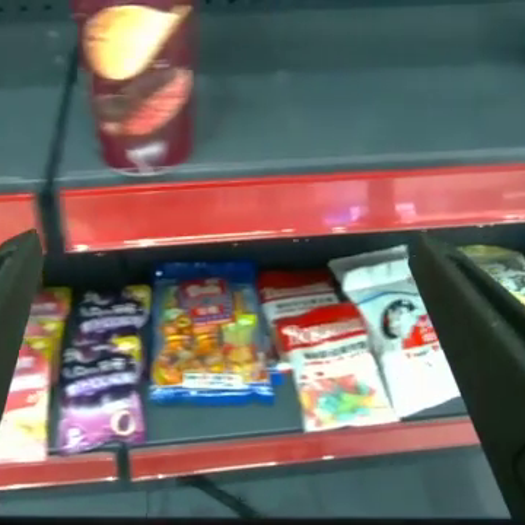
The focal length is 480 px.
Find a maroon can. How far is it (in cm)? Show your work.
Location: (139, 88)
Edges: (89, 86), (193, 86)
Span in the image = 193 - 89 = 104 px
Actual span: about 5.9 cm
Depth = focal length * actual span / span in the image = 480 * 5.9 / 104 = 27.2 cm
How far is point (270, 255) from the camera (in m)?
0.783
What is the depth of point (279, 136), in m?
0.335
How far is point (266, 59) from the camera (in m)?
0.428
